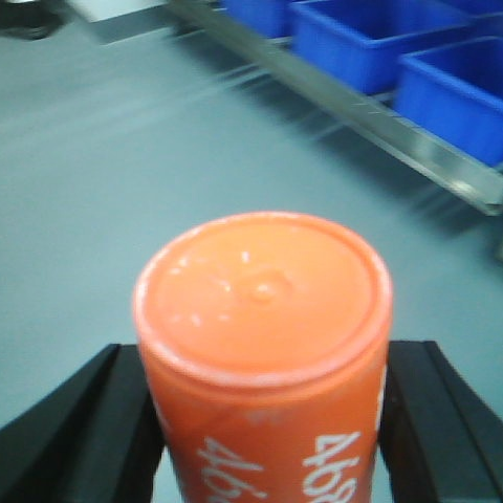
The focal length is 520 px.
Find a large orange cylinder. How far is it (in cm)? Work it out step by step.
Pixel: (264, 347)
Opposite edges: (140, 357), (387, 357)
Apparent size = 387 - 140 = 247 px
Physical size: about 4.5 cm
Depth = focal length * physical size / apparent size = 520 * 4.5 / 247 = 9.5 cm
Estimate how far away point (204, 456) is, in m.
0.096
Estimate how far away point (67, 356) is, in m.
1.307
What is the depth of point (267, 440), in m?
0.090
